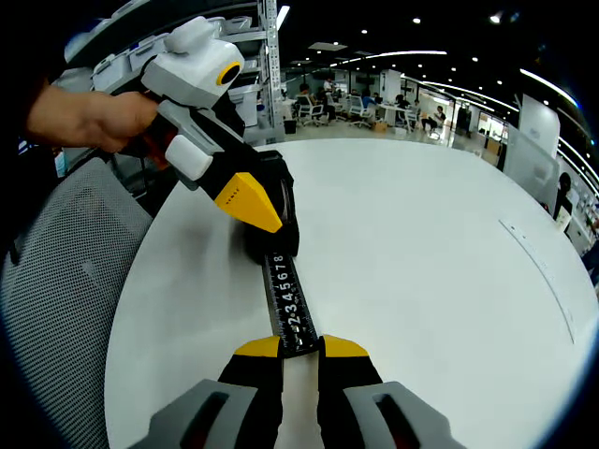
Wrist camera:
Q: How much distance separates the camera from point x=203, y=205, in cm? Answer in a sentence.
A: Seen from the camera, point x=203, y=205 lies at a depth of 27 cm.
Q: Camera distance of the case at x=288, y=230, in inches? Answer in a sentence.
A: The distance between the lens and the case at x=288, y=230 is 7 in.
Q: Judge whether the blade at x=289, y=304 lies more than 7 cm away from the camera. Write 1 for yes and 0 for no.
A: 1
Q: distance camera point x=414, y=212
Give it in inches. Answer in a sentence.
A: The estimated depth of point x=414, y=212 from the camera is 9 in.
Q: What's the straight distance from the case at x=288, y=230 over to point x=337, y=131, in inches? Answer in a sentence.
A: The case at x=288, y=230 and point x=337, y=131 are 165 in apart.
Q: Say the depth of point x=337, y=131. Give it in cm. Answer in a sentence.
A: The camera sees point x=337, y=131 at a depth of 366 cm.
